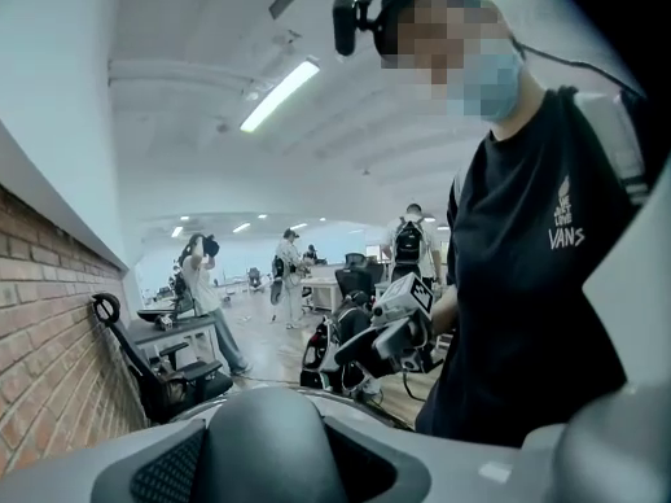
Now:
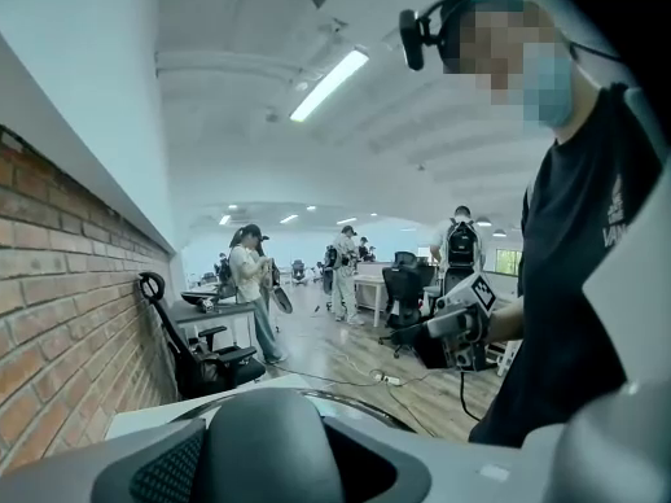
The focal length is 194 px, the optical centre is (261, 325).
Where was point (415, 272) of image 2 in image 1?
[365, 271]
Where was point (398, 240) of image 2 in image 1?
[347, 242]
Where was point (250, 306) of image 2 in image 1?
[210, 319]
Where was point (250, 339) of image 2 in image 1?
[214, 352]
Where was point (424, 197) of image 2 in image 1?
[369, 200]
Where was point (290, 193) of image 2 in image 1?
[241, 203]
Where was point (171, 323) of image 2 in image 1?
[130, 345]
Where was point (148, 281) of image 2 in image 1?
[102, 303]
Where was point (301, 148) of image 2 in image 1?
[250, 158]
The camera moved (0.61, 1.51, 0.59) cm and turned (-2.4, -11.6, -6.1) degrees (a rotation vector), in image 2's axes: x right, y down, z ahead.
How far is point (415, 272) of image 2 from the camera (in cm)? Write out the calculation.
Match in image 1: (365, 271)
Lens distortion: too large to triangulate
Depth ≈ 185.2 cm
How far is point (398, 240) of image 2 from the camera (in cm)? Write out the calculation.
Match in image 1: (347, 242)
Lens distortion: too large to triangulate
Depth ≈ 389.9 cm
